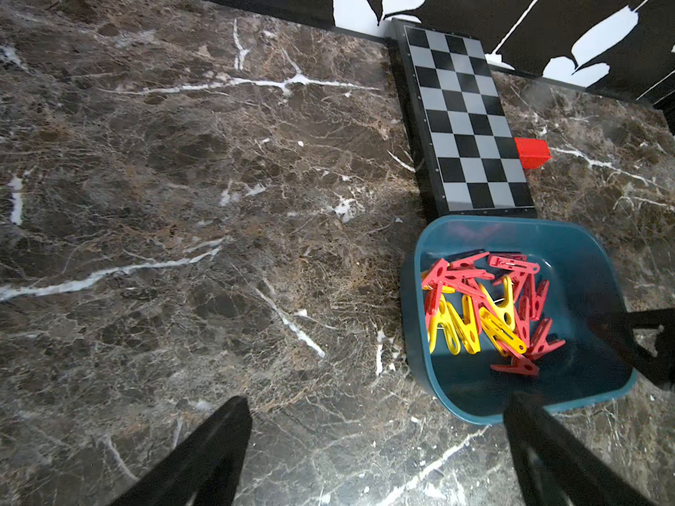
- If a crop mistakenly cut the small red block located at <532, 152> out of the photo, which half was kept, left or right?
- left
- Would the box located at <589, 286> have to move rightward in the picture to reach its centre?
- no
